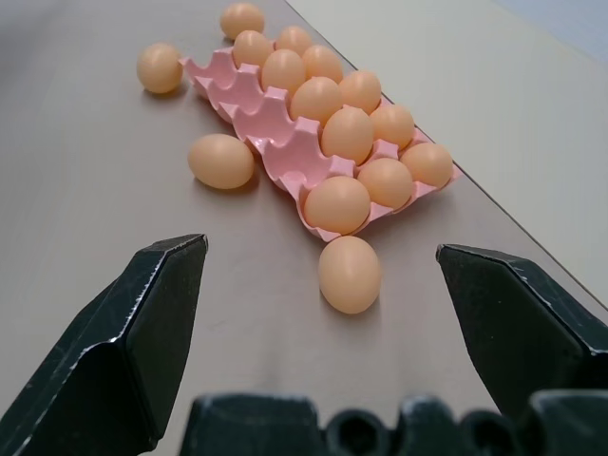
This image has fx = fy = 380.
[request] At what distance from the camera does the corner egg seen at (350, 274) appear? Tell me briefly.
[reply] Maybe 8.4 in.
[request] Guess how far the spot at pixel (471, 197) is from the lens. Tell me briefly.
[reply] About 12.3 in from the camera.
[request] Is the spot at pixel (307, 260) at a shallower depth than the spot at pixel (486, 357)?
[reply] No.
